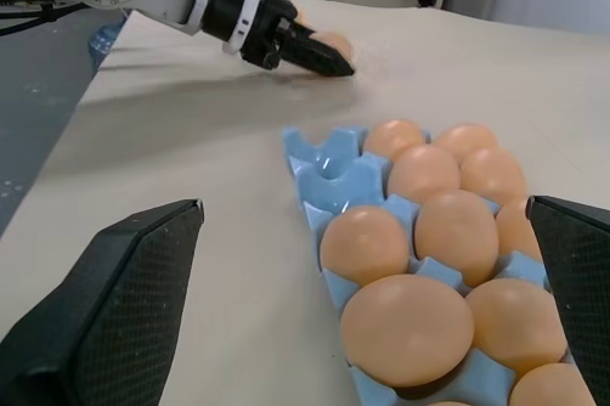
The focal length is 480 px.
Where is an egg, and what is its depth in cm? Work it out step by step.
Position in the image: (407, 330)
Edge pixels: (340, 331), (473, 331)
Apparent size = 473 - 340 = 133 px
True size: about 5.3 cm
Distance = focal length * true size / apparent size = 480 * 5.3 / 133 = 19.1 cm
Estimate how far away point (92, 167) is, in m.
0.335
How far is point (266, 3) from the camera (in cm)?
41.2
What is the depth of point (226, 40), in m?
0.423
